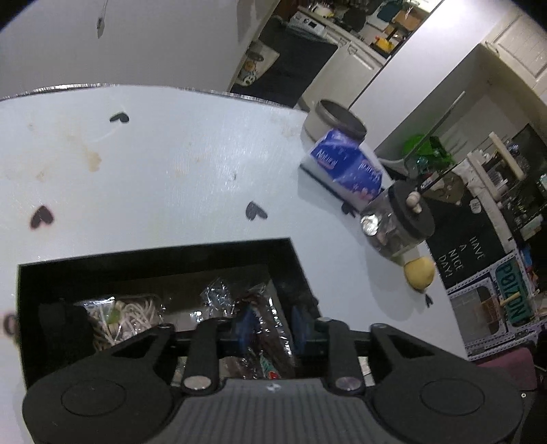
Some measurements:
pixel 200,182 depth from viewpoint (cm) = 27.2
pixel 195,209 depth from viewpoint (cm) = 25.4
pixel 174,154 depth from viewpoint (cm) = 27.5
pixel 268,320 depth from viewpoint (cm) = 20.2
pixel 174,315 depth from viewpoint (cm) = 19.3
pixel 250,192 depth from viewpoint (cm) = 30.1
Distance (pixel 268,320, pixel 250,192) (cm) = 16.2
